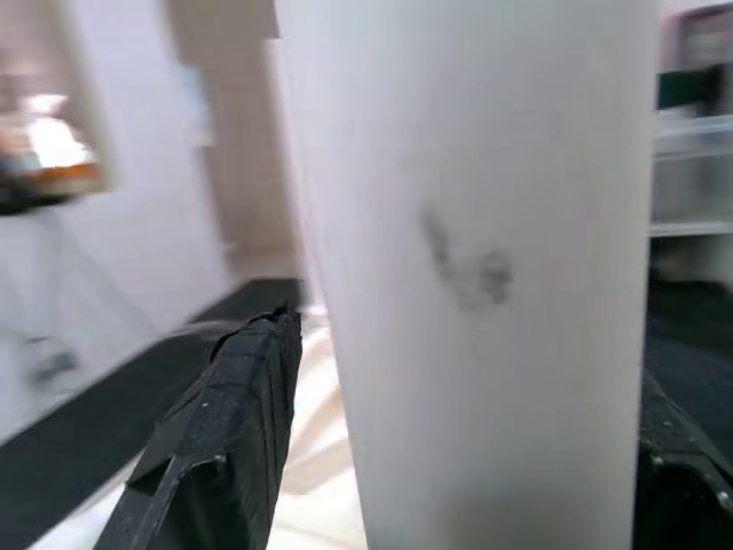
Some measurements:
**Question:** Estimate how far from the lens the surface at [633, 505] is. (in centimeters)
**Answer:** 6.1 cm

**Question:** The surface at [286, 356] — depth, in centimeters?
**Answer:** 9.1 cm

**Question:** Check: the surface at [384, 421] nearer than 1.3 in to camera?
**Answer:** no

